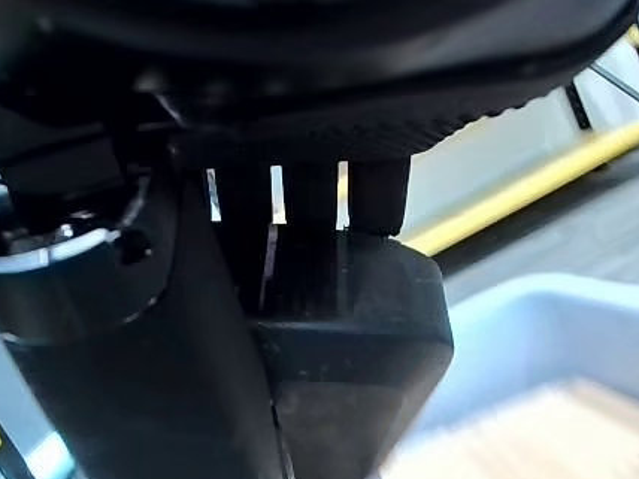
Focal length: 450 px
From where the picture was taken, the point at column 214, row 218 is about 102 mm away.
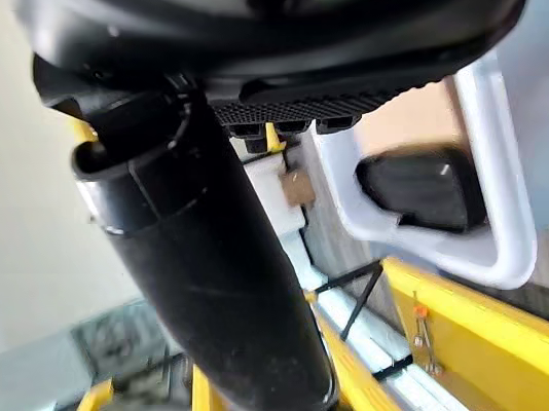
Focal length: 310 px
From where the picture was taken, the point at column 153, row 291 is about 66 mm away.
